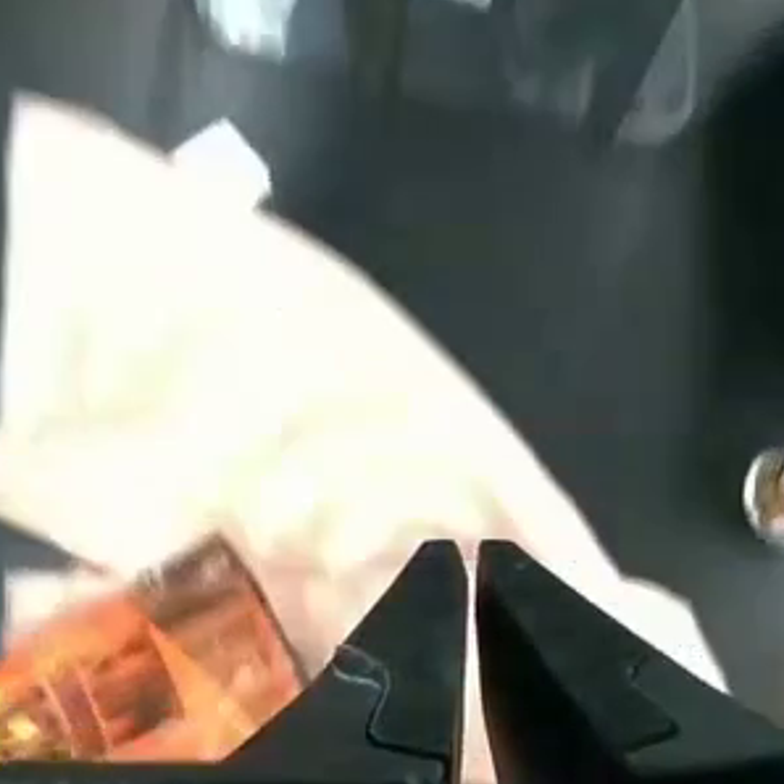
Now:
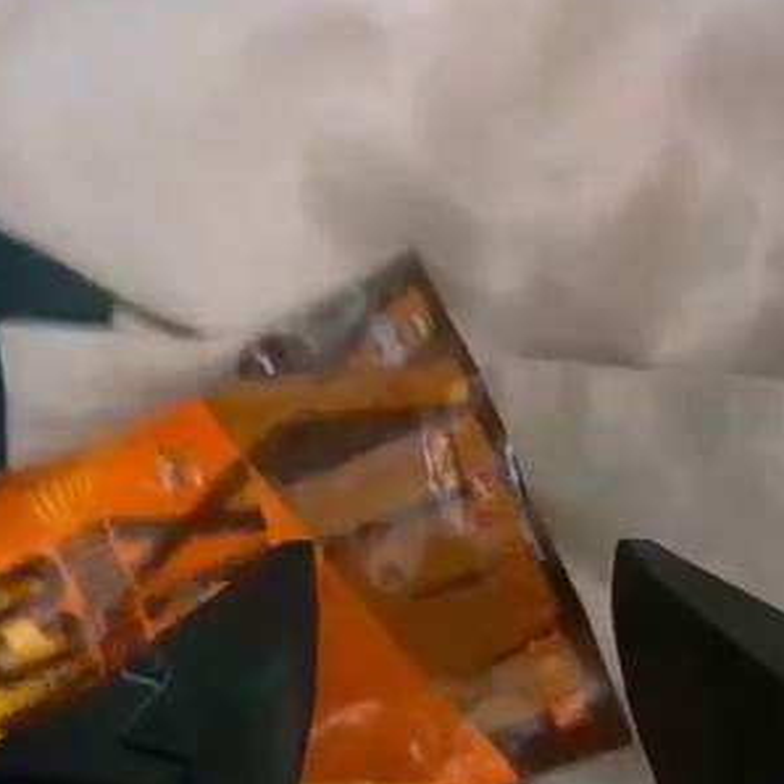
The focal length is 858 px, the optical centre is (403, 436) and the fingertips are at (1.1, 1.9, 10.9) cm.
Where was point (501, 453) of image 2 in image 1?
[271, 618]
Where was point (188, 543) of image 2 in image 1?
[114, 666]
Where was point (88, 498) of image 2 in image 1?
[60, 650]
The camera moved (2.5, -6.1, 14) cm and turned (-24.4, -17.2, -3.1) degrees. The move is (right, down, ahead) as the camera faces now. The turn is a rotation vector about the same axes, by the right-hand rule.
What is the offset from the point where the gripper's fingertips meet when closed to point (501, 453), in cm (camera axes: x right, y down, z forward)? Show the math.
Match in image 1: (271, 618)
Lens distortion: small
Without the rotation = (271, 618) rotated by (24.4, 17.2, 3.1) degrees = (535, 244)
Disparity in y = 244 − 453 = -209 px
Pixels from centre = 244 − 436 = -192 px
Depth = (focal length × move down − pixels from centre × move ahead) / disparity = (858 × (-6.1) − (-192) × 14) / (-209) = (-5233.8 − (-2688)) / (-209) = -2545.8 / (-209) = 12.2 cm
Right of the camera = (x − centre x) × depth / focal length = (501 − 403) × 12.2 / 858 = 1.4 cm
Down from the camera = (y − centre y) × depth / focal length = (453 − 436) × 12.2 / 858 = 0.2 cm
Offset = (right, down, depth) − fingertips = (1.4, 0.2, 12.2) − (1.1, 1.9, 10.9) = (0.3, -1.7, 1.3) cm
Between the fingers? no
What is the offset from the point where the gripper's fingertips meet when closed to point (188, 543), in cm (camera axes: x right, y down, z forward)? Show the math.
Match in image 1: (114, 666)
Lens distortion: small
Without the rotation = (114, 666) rotated by (24.4, 17.2, 3.1) degrees = (386, 281)
Disparity in y = 281 − 543 = -262 px
Pixels from centre = 281 − 436 = -155 px
Depth = (focal length × move down − pixels from centre × move ahead) / disparity = (858 × (-6.1) − (-155) × 14) / (-262) = (-5233.8 − (-2170)) / (-262) = -3063.8 / (-262) = 11.7 cm
Right of the camera = (x − centre x) × depth / focal length = (188 − 403) × 11.7 / 858 = -2.9 cm
Down from the camera = (y − centre y) × depth / focal length = (543 − 436) × 11.7 / 858 = 1.5 cm
Offset = (right, down, depth) − fingertips = (-2.9, 1.5, 11.7) − (1.1, 1.9, 10.9) = (-4.0, -0.4, 0.8) cm
Between the fingers? maybe
